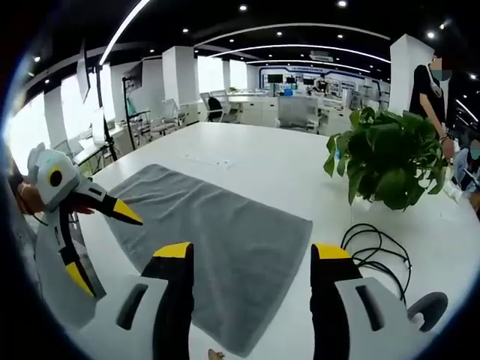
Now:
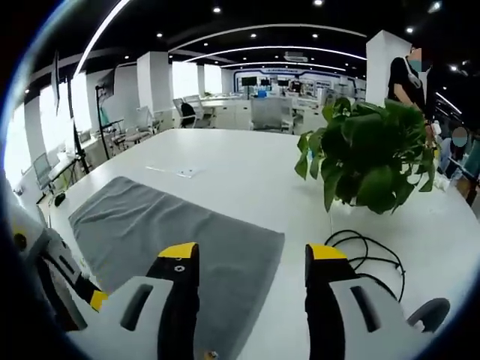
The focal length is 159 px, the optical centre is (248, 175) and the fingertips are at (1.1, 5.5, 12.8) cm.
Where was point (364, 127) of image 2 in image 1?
[385, 135]
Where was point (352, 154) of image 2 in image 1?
[373, 157]
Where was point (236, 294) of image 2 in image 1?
[271, 270]
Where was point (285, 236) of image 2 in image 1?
[313, 224]
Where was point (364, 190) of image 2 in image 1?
[381, 189]
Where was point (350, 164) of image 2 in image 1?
[371, 165]
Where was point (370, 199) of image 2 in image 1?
[386, 197]
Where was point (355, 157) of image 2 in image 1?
[376, 160]
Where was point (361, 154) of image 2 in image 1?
[381, 158]
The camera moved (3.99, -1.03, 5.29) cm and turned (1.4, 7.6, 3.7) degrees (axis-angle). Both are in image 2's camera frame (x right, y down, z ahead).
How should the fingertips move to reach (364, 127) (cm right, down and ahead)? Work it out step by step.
In image 1: (385, 135)
Lens distortion: too large to triangulate
Estimated depth ≈ 20.9 cm
Right of the camera ≈ 19.8 cm
Down from the camera ≈ -8.1 cm
From the fingertips = (right, down, depth) - fingertips = (19.8, -8.1, 20.9) - (1.1, 5.5, 12.8) = (18.7, -13.6, 8.1) cm
If I closed now, would that point be between the fingertips? no
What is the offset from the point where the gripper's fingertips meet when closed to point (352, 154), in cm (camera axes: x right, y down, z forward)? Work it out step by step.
In image 1: (373, 157)
Lens distortion: too large to triangulate
Estimated depth ≈ 23.8 cm
Right of the camera ≈ 18.4 cm
Down from the camera ≈ -3.8 cm
From the fingertips = (right, down, depth) - fingertips = (18.4, -3.8, 23.8) - (1.1, 5.5, 12.8) = (17.3, -9.3, 11.0) cm
If I closed now, would that point be between the fingertips? no
